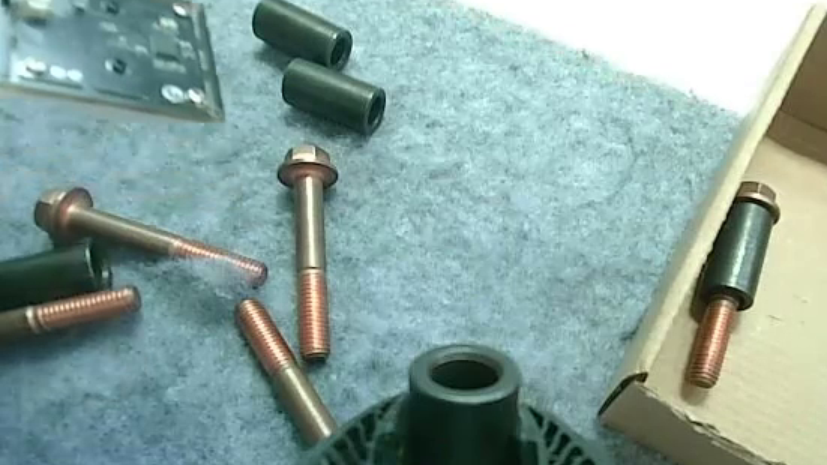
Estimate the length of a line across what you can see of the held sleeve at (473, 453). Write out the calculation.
Real size: about 2.0 cm
Edge pixels: (403, 460), (519, 450)
Size in pixels = sqrt((519 - 403)^2 + (460 - 450)^2) = 116 px
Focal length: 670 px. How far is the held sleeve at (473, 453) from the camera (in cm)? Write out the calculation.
Distance = focal length * real size / size in pixels = 670 * 2.0 / 116 = 11.6 cm
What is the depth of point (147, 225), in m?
0.226
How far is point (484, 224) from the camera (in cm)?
24.3
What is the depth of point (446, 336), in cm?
22.5
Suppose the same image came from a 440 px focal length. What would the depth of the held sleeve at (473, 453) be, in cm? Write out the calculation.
Distance = focal length * real size / size in pixels = 440 * 2.0 / 116 = 7.6 cm
